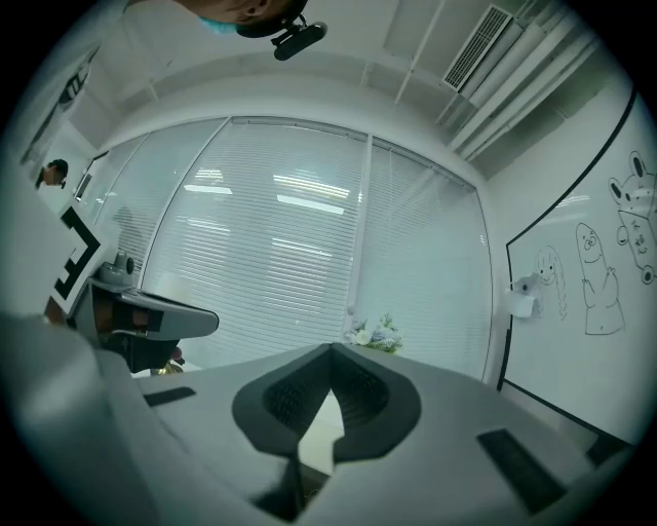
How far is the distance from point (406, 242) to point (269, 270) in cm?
67.9

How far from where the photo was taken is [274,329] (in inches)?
23.16

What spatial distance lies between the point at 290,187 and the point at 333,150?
1.313ft

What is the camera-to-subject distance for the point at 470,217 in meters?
0.90

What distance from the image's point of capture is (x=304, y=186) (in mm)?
752

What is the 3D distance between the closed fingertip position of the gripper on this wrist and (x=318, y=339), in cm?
56.5

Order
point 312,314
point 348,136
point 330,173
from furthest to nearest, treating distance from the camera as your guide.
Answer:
1. point 348,136
2. point 330,173
3. point 312,314

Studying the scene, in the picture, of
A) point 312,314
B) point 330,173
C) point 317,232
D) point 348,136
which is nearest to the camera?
point 312,314

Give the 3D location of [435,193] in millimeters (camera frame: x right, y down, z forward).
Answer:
(725, -477, 889)

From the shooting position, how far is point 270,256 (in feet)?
2.13

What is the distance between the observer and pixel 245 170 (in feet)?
2.39

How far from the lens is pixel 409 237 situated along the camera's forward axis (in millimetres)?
766

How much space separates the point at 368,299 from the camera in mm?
661

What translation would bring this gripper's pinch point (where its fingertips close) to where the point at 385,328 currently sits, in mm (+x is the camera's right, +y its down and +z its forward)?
(171, 138, 315)

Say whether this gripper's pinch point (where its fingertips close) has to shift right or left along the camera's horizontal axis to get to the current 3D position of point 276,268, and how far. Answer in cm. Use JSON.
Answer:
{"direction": "left", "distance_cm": 22.0}

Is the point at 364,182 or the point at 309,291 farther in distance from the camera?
the point at 364,182

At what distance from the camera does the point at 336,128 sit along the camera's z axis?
0.88 m

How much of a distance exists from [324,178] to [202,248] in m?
0.71

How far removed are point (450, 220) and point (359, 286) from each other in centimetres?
78.3

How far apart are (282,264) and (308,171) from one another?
0.54 metres

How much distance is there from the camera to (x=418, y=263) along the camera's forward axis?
739mm

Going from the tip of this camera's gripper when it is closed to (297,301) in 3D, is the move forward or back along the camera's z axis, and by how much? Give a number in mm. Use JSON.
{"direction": "forward", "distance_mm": 521}

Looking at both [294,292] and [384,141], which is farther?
[384,141]

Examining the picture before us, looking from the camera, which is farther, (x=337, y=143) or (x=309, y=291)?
(x=337, y=143)

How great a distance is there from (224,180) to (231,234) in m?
0.35

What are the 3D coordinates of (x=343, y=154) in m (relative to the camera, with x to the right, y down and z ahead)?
(0.085, -0.675, 0.846)

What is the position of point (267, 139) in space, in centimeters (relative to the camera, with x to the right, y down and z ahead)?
(-40.1, -80.0, 80.3)
